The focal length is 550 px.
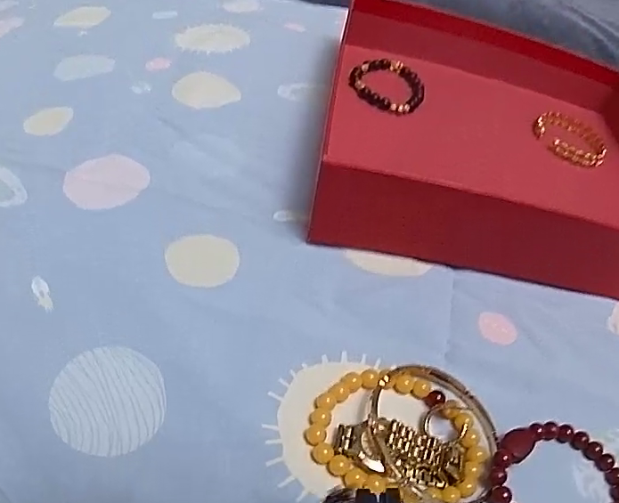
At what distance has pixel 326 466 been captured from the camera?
0.183 m

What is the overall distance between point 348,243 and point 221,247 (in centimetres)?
5.9

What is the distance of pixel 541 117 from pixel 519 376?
0.786 ft

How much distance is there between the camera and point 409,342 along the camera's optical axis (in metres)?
0.227

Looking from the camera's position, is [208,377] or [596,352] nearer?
[208,377]

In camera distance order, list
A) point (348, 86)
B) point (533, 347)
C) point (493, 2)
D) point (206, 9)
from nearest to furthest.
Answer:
point (533, 347) < point (348, 86) < point (206, 9) < point (493, 2)

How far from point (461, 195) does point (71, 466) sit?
18.8cm

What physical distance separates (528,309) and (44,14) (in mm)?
478

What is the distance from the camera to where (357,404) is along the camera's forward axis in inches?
7.97

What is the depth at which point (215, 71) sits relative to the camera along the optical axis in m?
0.371

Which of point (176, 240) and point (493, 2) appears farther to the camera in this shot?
point (493, 2)

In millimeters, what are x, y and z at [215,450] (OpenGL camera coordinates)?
(-34, -69, -183)

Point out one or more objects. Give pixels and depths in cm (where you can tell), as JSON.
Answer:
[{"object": "dark bracelet", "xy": [386, 86]}, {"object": "planet-print cloth", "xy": [21, 282], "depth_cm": 22.5}, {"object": "red bead bracelet", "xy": [565, 487]}, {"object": "gold bracelet", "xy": [571, 137]}, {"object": "red tray", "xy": [520, 229], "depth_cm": 23.8}]

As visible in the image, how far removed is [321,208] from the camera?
24.4cm

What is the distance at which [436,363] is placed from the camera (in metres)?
0.221

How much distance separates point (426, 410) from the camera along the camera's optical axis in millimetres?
203

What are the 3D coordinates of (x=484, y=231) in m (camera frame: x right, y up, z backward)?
(0.079, 0.011, -0.243)

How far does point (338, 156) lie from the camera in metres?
0.310
